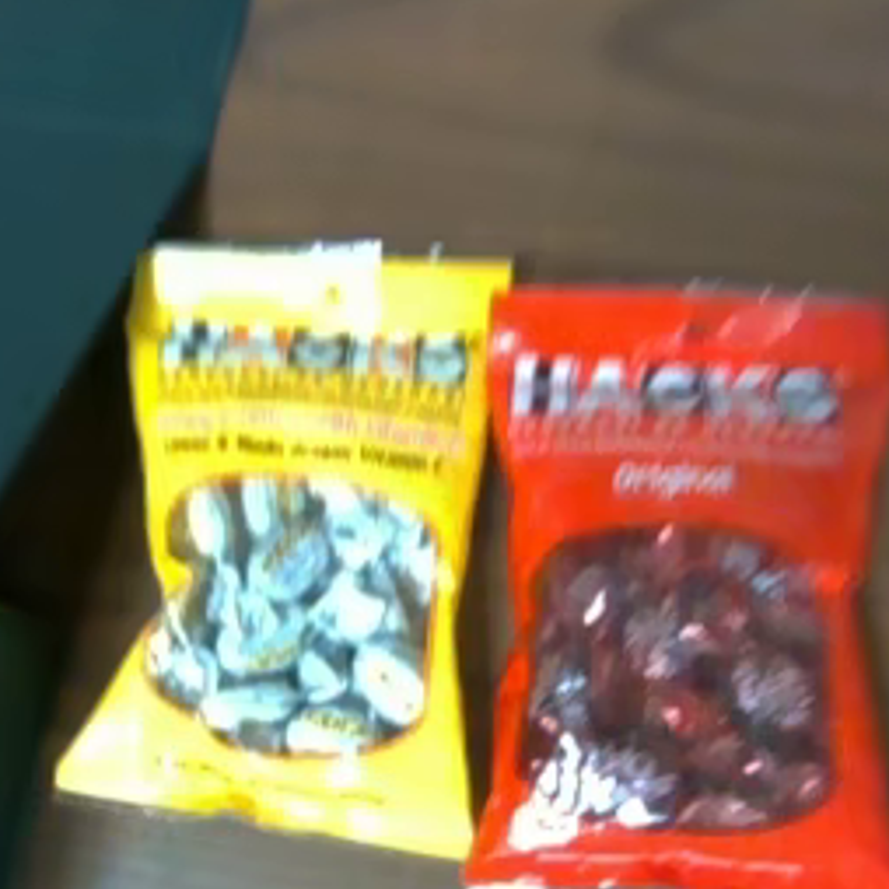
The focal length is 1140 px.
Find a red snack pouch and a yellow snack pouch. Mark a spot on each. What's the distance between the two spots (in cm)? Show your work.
Red snack pouch: at (687, 404), depth ≈ 31.0 cm
Yellow snack pouch: at (281, 712), depth ≈ 30.5 cm
Difference across the image ≈ 13.8 cm
Depth difference = 31.0 - 30.5 = 0.5 cm
Straight-line distance = √(difference across the image² + depth difference²) = √(13.8² + 0.5²) = 13.8 cm
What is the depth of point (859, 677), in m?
0.288
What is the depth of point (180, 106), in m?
0.380
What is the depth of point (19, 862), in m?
0.330
